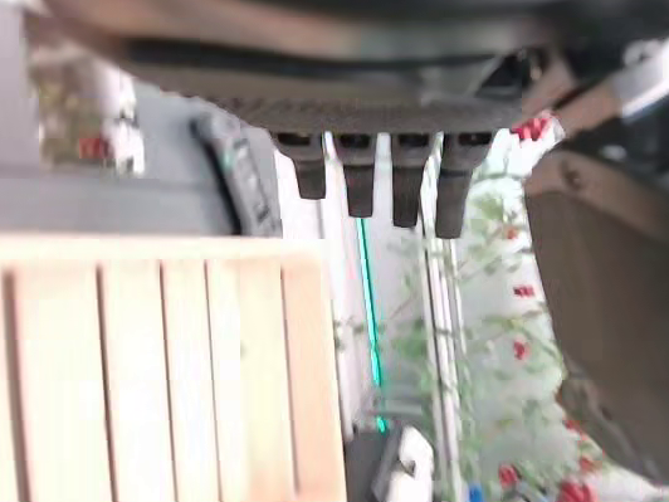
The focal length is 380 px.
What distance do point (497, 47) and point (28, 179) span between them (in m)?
0.371

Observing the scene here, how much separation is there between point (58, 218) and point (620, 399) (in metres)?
0.385

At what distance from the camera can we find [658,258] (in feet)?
0.182

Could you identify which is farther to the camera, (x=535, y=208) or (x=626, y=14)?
(x=535, y=208)

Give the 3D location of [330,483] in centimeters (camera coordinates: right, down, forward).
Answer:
(-0.4, 27.9, 46.6)

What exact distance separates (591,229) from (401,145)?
59 mm

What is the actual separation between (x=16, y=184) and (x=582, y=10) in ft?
1.230

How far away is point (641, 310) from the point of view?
0.062 meters

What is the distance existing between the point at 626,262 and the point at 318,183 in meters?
0.107

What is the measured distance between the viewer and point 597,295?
68 mm

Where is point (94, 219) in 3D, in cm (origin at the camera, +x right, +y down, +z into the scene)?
(-20.7, -2.8, 36.3)

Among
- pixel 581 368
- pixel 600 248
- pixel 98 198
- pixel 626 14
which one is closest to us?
pixel 626 14

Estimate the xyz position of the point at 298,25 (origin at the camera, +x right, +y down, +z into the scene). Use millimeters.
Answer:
(-4, -28, 48)

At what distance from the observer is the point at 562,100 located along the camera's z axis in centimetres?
6.1

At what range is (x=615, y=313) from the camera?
0.219ft

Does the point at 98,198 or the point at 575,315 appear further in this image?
the point at 98,198

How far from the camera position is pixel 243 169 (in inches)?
20.81

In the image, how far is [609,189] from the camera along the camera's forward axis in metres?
0.057

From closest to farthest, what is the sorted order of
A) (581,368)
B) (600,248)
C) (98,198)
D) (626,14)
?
(626,14) → (600,248) → (581,368) → (98,198)

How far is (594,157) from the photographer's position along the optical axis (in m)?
0.057

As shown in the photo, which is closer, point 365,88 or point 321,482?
point 365,88

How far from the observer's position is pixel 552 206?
0.230 ft

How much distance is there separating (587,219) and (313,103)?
0.051 metres
